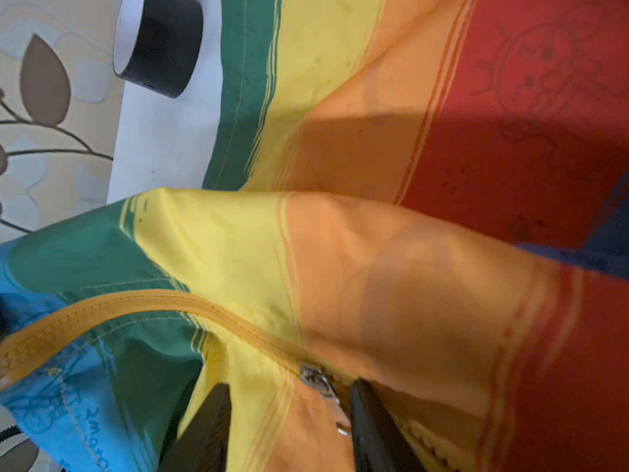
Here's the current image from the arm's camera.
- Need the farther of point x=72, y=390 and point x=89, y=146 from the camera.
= point x=89, y=146
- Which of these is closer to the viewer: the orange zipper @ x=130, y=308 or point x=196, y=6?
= orange zipper @ x=130, y=308
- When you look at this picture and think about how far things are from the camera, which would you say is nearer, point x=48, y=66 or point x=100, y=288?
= point x=100, y=288
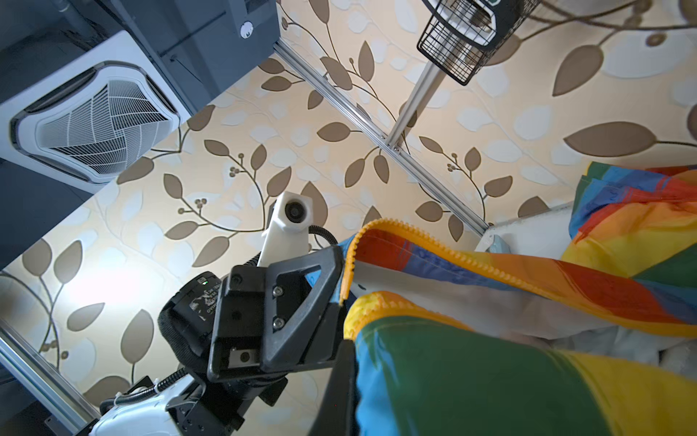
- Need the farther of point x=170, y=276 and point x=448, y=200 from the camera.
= point x=448, y=200
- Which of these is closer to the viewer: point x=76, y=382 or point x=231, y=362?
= point x=231, y=362
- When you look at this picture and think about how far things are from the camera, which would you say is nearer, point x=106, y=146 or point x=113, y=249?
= point x=113, y=249
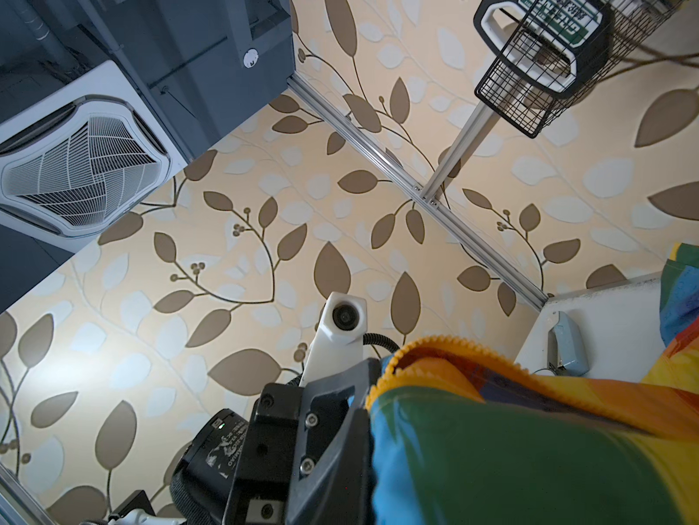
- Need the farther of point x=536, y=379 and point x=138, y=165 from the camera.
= point x=138, y=165
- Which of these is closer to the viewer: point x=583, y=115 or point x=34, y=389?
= point x=583, y=115
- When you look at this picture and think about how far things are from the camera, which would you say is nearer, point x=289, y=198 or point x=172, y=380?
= point x=172, y=380
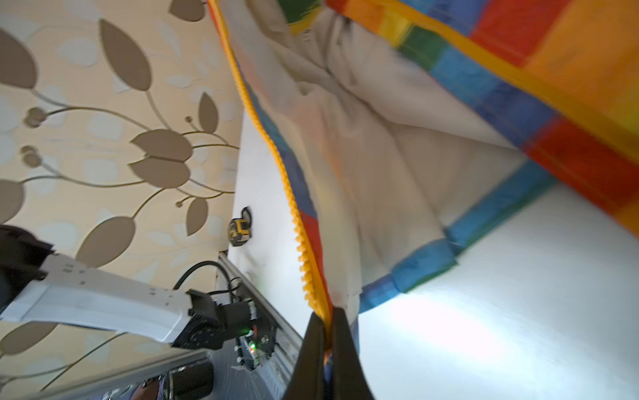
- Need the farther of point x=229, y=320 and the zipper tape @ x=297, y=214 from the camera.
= point x=229, y=320
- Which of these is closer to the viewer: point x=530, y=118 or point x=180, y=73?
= point x=530, y=118
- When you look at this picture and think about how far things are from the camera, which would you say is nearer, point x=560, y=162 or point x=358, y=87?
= point x=560, y=162
